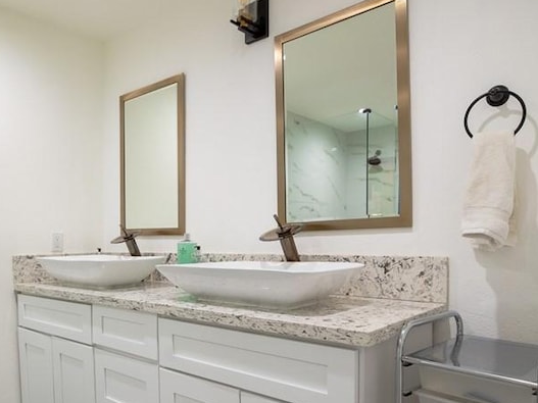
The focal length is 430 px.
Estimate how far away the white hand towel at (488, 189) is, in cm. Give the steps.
Edges: (499, 130), (483, 243)
Actual size: about 31.9 cm
Size in the image = sqrt((499 - 483)^2 + (243 - 130)^2) = 114 px
Distance from the camera = focal length * actual size / size in the image = 430 * 31.9 / 114 = 120.3 cm
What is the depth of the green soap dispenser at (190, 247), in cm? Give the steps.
Edges: (187, 234), (187, 263)
Actual size: about 14.2 cm
Size in the image = 263 - 234 = 29 px
Distance from the camera = focal length * actual size / size in the image = 430 * 14.2 / 29 = 210.6 cm
